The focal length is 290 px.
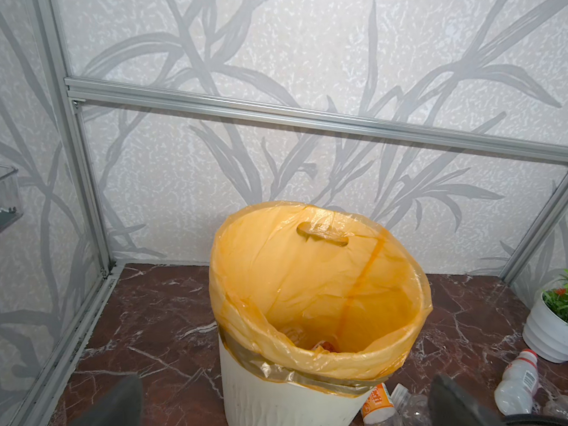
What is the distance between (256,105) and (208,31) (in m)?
0.145

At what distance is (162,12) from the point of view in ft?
1.717

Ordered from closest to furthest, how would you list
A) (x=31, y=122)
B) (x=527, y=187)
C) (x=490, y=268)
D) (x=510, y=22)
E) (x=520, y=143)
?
(x=31, y=122)
(x=510, y=22)
(x=520, y=143)
(x=527, y=187)
(x=490, y=268)

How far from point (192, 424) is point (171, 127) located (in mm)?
524

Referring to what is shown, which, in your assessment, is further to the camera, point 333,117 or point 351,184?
point 351,184

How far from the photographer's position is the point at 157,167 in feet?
2.145

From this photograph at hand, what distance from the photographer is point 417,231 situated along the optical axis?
82.5cm

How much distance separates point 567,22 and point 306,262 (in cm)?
70.8

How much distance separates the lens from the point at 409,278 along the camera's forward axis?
36.2 centimetres

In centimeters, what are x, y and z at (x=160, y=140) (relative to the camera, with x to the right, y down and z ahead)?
(-26.5, -14.5, 62.6)

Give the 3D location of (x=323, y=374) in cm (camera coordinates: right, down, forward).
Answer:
(3.6, 13.7, 25.4)

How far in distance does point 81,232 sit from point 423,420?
779mm

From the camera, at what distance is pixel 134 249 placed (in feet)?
2.456

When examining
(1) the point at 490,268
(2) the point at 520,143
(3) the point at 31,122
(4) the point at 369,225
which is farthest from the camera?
(1) the point at 490,268

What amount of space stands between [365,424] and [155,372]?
0.379 meters

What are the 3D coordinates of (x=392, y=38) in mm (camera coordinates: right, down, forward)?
(215, -322, 585)

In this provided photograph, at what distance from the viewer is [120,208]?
2.268 ft

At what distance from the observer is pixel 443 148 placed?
712mm

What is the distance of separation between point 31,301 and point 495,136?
1.036 metres

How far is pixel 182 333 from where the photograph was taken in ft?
1.917

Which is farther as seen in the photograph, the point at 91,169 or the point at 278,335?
the point at 91,169

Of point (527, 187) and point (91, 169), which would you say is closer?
point (91, 169)

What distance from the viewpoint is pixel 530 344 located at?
0.679 metres
